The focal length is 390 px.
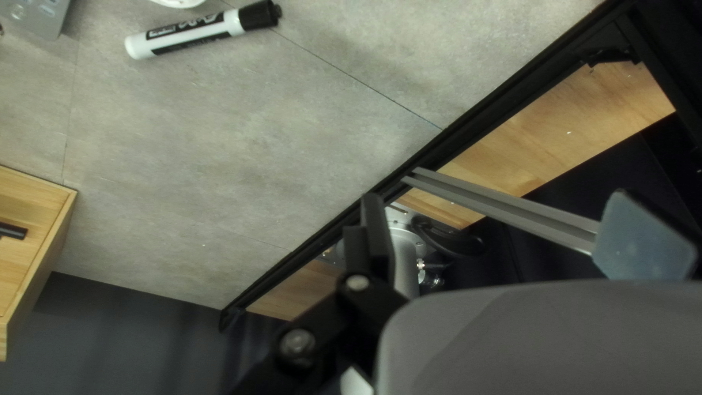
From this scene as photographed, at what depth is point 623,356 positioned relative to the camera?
0.067m

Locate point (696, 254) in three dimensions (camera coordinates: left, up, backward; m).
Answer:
(-0.099, -0.015, -0.112)

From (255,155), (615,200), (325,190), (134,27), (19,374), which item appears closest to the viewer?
(615,200)

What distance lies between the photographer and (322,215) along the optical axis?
50.1 centimetres

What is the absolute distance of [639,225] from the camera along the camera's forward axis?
130 mm

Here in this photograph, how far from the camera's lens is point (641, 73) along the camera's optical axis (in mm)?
312

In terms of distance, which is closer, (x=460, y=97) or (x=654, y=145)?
(x=460, y=97)

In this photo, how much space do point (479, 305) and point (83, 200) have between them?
55.4 cm

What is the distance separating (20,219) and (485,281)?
59.0cm

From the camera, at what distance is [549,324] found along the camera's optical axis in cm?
7.4

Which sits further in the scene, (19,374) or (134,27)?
(19,374)

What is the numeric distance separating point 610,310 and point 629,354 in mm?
10

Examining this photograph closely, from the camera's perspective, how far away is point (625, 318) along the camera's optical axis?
7.4cm

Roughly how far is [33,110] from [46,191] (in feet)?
0.412

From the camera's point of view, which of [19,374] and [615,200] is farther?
[19,374]

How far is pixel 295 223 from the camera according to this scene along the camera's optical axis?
1.697 ft

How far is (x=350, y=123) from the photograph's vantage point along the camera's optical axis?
0.367m

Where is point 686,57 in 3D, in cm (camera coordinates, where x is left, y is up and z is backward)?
(-18.8, 8.0, -21.9)

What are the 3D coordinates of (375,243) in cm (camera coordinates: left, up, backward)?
(-0.8, -1.3, -11.6)

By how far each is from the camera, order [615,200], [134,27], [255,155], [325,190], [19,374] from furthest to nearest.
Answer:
[19,374] → [325,190] → [255,155] → [134,27] → [615,200]

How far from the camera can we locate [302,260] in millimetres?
572

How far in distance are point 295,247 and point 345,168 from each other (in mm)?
197

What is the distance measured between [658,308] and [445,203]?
42.2cm
